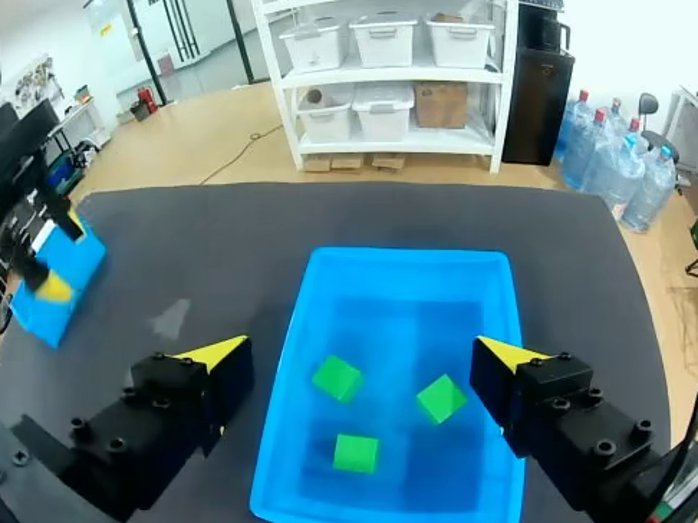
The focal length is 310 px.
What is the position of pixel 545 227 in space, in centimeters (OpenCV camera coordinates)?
(24.8, -3.9, 32.7)

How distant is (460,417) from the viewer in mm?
220

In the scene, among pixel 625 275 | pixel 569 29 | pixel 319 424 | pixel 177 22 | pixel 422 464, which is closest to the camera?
pixel 422 464

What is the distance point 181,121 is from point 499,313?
338.9 cm

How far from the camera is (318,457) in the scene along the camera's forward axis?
220 millimetres

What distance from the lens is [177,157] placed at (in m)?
2.108

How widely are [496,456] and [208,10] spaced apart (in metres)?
3.844

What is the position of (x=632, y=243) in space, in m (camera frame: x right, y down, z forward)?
(1.297, -0.048, 0.940)

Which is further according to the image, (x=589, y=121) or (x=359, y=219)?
(x=589, y=121)

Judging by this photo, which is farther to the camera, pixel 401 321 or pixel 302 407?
pixel 401 321

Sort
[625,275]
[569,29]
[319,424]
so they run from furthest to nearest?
[569,29]
[625,275]
[319,424]

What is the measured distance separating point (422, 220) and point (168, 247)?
378 millimetres

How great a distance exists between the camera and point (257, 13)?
987mm

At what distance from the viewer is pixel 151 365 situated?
103 mm

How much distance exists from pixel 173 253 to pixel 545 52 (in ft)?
5.077

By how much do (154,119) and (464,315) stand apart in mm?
4101

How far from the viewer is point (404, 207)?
1.265 ft

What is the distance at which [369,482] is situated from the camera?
201 millimetres

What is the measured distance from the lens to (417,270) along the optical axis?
258 millimetres

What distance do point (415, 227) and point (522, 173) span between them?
1.385 metres

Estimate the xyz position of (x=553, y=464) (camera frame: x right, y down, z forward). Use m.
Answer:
(0.064, 0.069, 0.065)

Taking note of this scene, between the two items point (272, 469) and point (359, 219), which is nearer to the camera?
point (272, 469)

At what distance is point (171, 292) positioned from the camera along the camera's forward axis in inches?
14.20
